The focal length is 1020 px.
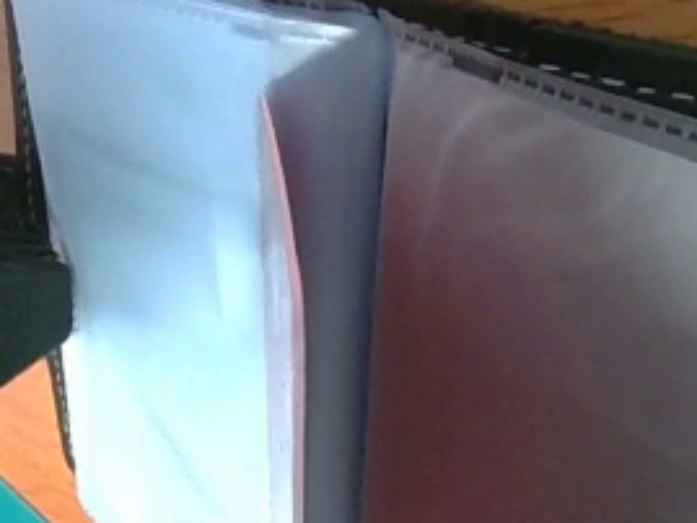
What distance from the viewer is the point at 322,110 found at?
10.5 centimetres

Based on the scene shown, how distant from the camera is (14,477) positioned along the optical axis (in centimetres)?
22.8

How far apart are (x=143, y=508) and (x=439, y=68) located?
93 mm

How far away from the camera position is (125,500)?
0.16 metres

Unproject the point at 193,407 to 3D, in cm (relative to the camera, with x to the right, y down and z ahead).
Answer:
(-2.2, 2.1, 14.1)

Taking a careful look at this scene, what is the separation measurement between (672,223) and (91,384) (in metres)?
0.11

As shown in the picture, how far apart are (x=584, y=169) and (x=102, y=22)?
0.07 metres

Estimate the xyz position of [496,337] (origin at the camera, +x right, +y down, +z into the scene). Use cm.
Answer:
(1.4, 0.8, 9.9)

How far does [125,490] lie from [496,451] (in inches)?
3.20

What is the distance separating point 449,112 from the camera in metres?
0.10

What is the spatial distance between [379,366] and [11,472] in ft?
0.47

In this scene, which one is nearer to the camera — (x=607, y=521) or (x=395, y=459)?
(x=607, y=521)

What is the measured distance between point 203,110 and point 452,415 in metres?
0.04

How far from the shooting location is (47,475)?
0.21m

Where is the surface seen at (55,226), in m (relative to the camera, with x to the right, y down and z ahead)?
(-0.046, -0.005, 0.159)

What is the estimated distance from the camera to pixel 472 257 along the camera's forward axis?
0.10 m

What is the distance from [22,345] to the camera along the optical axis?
0.16 m

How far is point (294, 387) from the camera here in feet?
0.37

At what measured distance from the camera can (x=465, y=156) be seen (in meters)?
0.10
